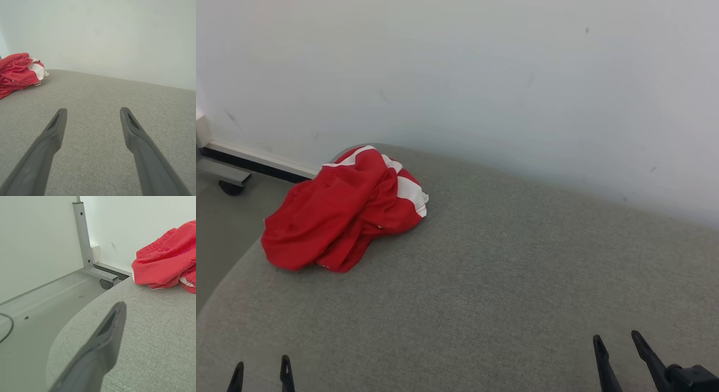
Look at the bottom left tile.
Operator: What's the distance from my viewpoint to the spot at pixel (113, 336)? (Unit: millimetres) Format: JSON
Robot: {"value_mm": 90}
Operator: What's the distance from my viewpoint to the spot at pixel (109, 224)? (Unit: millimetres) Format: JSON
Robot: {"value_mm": 1066}
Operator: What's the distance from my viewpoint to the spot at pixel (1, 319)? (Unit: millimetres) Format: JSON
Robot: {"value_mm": 1013}
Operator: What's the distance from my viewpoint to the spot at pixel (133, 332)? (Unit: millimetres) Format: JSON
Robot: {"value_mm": 290}
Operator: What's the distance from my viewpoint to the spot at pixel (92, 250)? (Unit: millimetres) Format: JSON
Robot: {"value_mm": 1146}
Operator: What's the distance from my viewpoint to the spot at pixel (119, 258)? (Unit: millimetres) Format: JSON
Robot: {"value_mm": 1110}
